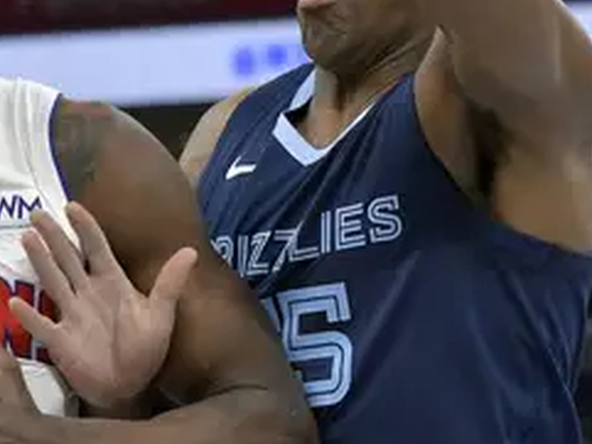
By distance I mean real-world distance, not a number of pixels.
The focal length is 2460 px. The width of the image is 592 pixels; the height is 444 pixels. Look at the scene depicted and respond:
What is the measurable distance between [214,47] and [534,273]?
13610 mm

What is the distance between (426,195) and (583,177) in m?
0.24

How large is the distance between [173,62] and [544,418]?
13716 millimetres

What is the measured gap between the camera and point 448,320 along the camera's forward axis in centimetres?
375

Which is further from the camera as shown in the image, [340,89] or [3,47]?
[3,47]

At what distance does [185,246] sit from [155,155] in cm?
17

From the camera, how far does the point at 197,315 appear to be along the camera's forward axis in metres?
3.66

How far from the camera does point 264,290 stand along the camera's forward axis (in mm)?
3896

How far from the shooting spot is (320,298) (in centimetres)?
383

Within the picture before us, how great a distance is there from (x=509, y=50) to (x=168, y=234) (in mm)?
619

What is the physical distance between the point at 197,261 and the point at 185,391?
198mm

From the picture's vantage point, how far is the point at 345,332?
3799 millimetres

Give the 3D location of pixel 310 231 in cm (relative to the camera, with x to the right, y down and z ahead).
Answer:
(2, 2, 387)

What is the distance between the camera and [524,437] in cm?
380

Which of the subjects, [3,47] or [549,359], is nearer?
[549,359]

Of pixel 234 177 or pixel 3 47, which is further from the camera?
pixel 3 47

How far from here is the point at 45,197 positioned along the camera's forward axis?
3.79 metres

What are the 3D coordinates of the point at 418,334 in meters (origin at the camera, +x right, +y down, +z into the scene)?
(0.19, 0.17, 3.75)

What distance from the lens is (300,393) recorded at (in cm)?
371

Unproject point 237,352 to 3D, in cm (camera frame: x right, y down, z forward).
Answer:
(-9, 19, 366)

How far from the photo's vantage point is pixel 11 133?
12.7ft
